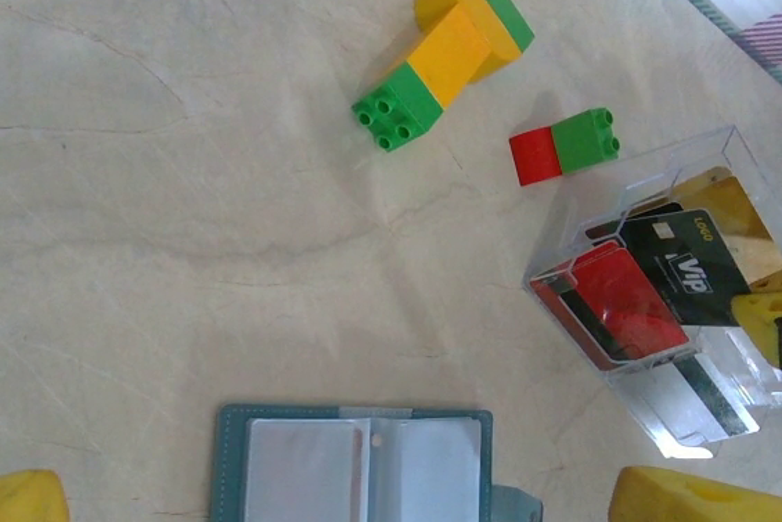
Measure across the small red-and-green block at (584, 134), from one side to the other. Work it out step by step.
Real size ≈ 3.1 cm
Edge pixels: (577, 115), (594, 163)
Apparent size = sqrt((594 - 577)^2 + (163 - 115)^2) = 51 px
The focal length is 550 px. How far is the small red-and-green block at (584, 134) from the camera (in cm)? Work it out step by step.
Depth = focal length * real size / apparent size = 550 * 3.1 / 51 = 33.4 cm
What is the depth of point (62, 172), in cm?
20.9
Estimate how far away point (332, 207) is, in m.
0.271
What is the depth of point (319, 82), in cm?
27.4
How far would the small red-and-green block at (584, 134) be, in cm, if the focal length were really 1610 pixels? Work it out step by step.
Depth = focal length * real size / apparent size = 1610 * 3.1 / 51 = 97.9 cm
